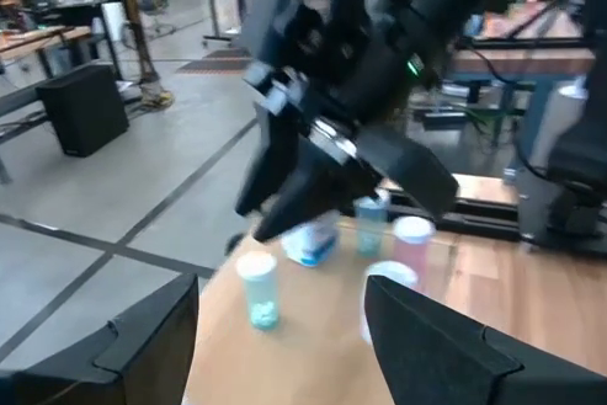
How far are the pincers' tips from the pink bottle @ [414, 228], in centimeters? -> 22.7
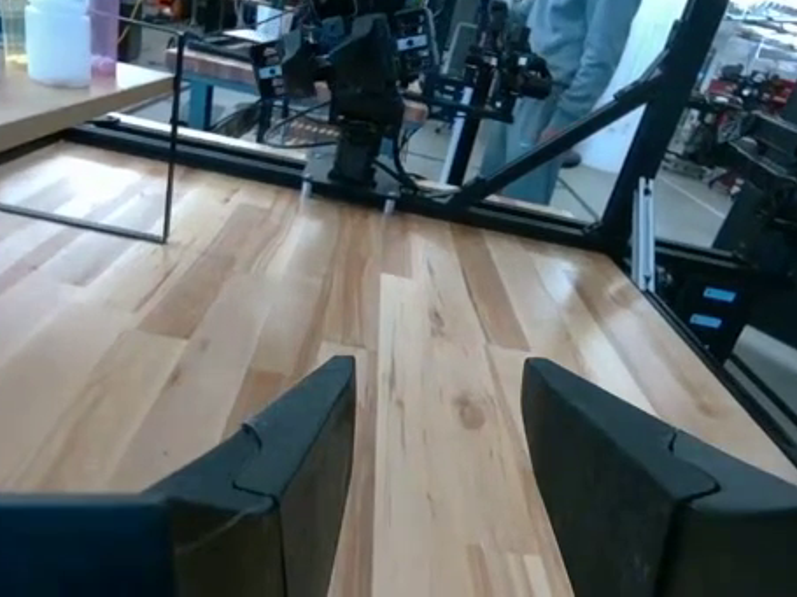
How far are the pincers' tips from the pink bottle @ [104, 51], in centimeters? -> 39.4
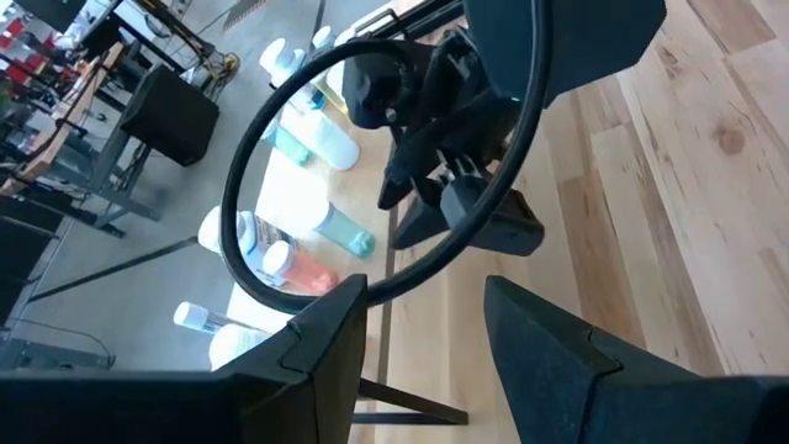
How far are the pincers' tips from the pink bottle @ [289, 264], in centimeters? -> 21.0
